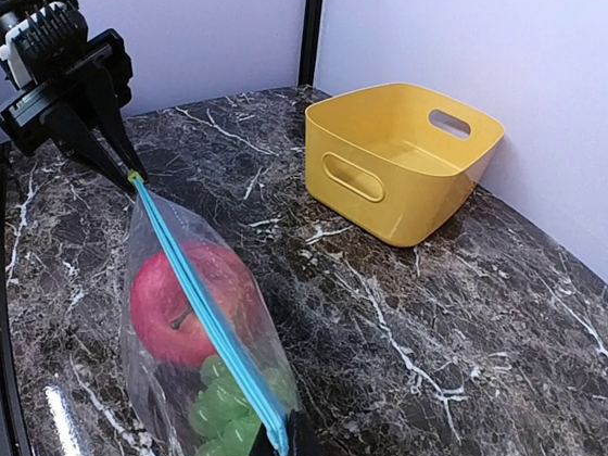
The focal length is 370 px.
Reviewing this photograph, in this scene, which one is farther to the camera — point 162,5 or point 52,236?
point 162,5

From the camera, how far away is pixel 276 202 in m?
0.490

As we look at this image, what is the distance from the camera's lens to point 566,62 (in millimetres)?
429

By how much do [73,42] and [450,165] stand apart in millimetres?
598

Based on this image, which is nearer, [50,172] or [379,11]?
[50,172]

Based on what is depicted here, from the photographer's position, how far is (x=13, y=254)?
354mm

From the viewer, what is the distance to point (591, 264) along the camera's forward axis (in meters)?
0.481

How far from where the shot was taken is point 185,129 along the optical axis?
63.2cm

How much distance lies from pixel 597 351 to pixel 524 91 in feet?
1.313

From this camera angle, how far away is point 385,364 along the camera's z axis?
12.56 inches

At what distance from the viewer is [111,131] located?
0.683ft

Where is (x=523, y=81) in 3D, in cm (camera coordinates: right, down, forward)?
(35.6, -23.5, 49.8)

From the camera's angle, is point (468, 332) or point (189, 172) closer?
point (468, 332)

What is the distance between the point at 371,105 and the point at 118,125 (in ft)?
1.472

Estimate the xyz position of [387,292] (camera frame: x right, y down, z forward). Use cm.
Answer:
(8.9, 6.9, 38.9)

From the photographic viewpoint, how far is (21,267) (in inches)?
13.50

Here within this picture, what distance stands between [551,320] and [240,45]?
0.805m
